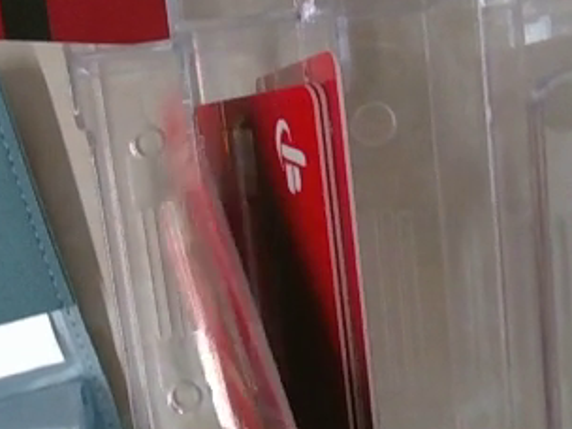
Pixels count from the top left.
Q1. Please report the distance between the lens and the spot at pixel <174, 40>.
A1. 16.8 centimetres

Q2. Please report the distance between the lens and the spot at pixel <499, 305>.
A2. 17.4 centimetres

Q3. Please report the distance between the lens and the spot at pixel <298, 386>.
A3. 11.1 centimetres

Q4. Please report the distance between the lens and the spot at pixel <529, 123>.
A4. 16.8 centimetres

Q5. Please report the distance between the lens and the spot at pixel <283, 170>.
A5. 10.7 centimetres

